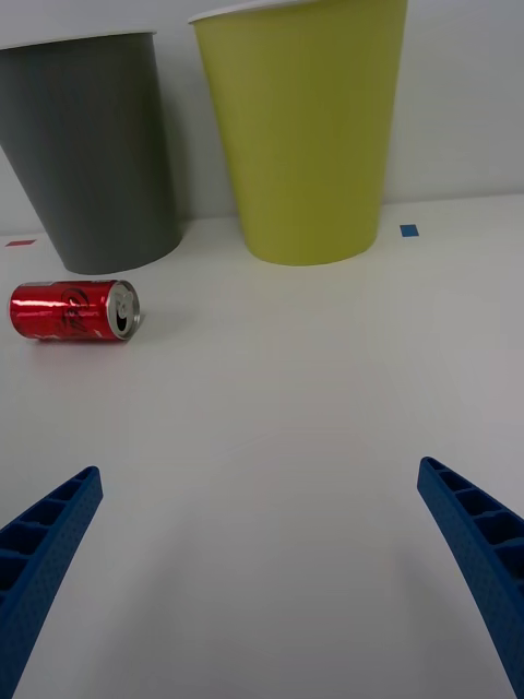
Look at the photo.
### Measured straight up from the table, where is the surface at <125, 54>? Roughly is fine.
21 centimeters.

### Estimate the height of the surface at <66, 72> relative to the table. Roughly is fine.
20 centimeters.

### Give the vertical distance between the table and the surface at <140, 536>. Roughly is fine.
0 centimeters.

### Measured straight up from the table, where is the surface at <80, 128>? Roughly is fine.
16 centimeters.

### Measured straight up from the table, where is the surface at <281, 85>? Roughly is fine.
17 centimeters.

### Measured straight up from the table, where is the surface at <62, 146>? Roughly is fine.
14 centimeters.

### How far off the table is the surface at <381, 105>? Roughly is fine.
14 centimeters.

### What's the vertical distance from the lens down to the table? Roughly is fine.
20 centimeters.

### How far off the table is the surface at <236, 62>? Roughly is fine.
19 centimeters.

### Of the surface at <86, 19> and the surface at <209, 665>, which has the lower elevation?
The surface at <209, 665>.

